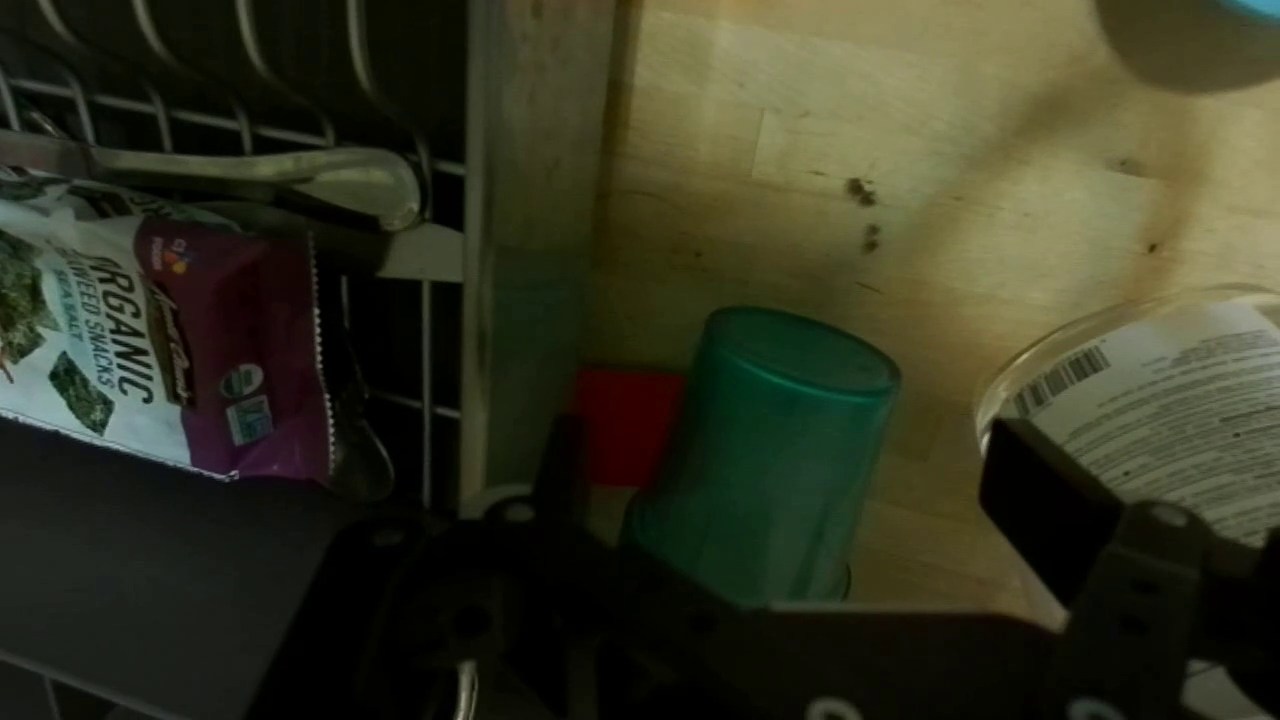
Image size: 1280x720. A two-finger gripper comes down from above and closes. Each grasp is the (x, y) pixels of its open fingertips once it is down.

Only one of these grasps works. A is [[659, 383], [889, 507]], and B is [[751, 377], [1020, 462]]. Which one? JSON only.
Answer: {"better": "A", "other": "finger_hits_object"}

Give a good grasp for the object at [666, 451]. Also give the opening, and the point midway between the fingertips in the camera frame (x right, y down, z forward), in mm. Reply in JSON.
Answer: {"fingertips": [[637, 420], [898, 486]], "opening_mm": 90, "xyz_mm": [41, 30, 249]}

